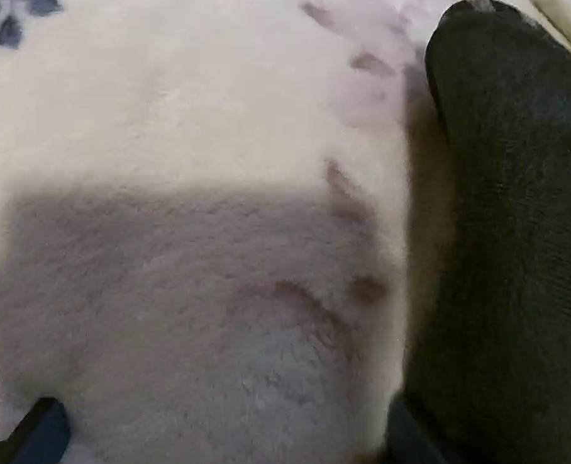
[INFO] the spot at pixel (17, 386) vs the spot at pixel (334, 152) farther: The spot at pixel (334, 152).
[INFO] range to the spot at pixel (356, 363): 0.100 metres.
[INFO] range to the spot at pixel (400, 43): 0.148 metres.
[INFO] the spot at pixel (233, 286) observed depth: 0.093 metres.
